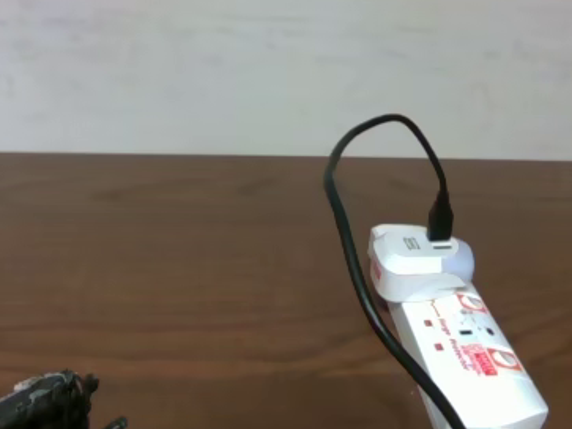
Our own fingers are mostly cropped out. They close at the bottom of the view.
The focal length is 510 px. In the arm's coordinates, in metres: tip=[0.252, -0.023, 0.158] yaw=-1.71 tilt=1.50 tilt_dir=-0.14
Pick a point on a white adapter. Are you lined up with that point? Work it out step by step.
White adapter: pixel (415, 259)
Where the gripper would land, going straight down: below the image
Offset right in the image: about 0.060 m
Offset up in the image: about 0.233 m
Image right, in the arm's axes = (cos(yaw), sin(yaw)) = (cos(-1.71), sin(-1.71)) = (-0.139, -0.990)
Image up, in the arm's axes = (-sin(yaw), cos(yaw)) = (0.990, -0.139)
Move = offset right * image right + offset up * image up = 0.060 * (-0.139, -0.990) + 0.233 * (0.990, -0.139) = (0.222, -0.092) m
New position = tip + move = (0.252, -0.023) + (0.222, -0.092) = (0.474, -0.115) m
Length of the move = sqrt(0.222^2 + (-0.092)^2) = 0.240 m
Lined up (within 0.02 m)? 0.240 >= 0.02, so no
